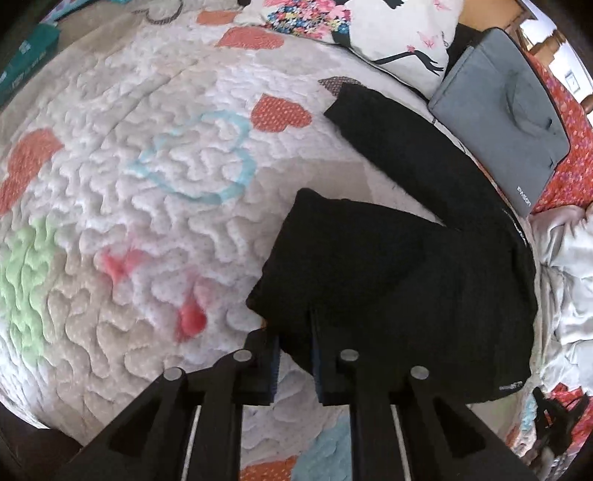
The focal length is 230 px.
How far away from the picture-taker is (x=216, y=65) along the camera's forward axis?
19.0 centimetres

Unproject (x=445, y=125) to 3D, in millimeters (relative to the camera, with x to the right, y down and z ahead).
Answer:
(267, -212, 312)

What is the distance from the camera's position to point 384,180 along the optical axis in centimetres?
20.9

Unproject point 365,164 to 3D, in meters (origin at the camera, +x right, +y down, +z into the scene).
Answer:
(0.067, -0.075, 0.209)

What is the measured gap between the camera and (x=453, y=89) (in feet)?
0.867

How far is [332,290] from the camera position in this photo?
5.24 inches

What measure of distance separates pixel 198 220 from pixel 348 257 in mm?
98

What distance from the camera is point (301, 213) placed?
0.501ft

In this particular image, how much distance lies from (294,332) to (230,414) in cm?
7.1

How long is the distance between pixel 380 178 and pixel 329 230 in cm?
9.9

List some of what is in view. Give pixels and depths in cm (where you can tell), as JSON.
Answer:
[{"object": "grey laptop bag", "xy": [509, 121]}, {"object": "black pants", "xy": [401, 267], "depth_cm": 15.6}]

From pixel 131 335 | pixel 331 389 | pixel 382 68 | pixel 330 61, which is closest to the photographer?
pixel 331 389

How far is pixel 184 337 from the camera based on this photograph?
104 millimetres

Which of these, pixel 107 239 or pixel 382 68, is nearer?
pixel 107 239

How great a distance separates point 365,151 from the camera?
0.696 ft

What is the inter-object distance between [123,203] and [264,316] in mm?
117

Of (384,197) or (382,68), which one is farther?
(382,68)

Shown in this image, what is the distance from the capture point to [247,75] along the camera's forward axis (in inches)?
7.87
